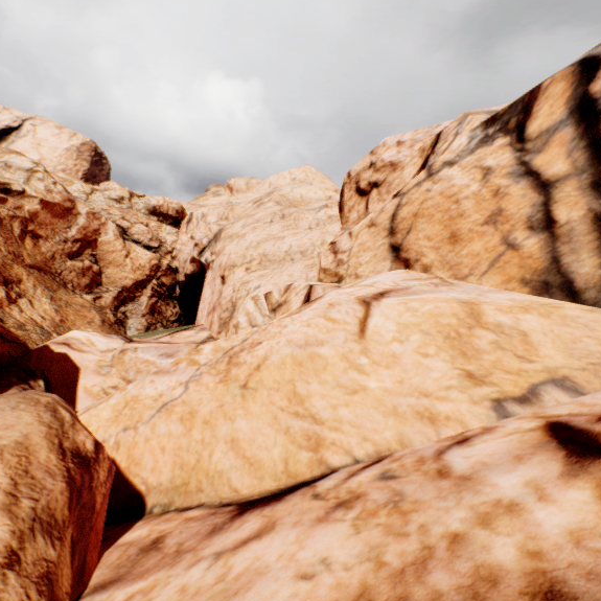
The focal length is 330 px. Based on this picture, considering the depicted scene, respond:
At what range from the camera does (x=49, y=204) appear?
56.9ft

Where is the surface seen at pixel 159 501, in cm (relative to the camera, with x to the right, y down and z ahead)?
(-249, 350, 591)

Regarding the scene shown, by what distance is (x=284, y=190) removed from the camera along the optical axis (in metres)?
21.5

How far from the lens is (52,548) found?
333cm

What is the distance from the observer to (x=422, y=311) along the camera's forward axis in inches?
286

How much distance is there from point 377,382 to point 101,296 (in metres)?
19.9

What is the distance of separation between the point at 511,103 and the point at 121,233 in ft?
70.9

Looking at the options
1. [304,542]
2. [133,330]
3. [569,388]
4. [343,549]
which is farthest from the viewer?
[133,330]

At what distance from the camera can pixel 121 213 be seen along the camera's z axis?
23077 mm

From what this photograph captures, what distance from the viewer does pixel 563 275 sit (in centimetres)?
701

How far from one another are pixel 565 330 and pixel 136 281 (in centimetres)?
2231

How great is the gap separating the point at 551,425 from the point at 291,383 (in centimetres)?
424

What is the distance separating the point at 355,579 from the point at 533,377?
4.88m

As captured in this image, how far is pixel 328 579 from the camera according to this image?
2.42 metres

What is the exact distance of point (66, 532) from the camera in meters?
3.60

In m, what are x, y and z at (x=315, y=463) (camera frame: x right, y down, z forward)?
(0.22, 2.59, 5.45)

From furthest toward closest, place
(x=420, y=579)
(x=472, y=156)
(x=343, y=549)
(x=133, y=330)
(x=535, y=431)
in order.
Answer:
1. (x=133, y=330)
2. (x=472, y=156)
3. (x=535, y=431)
4. (x=343, y=549)
5. (x=420, y=579)

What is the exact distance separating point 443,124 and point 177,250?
61.9 ft

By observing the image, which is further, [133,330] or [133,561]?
[133,330]

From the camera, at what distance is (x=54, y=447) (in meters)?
3.98

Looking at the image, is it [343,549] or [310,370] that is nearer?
[343,549]

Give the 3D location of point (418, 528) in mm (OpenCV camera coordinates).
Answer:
(900, 1745, 2677)

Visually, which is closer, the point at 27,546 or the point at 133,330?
the point at 27,546
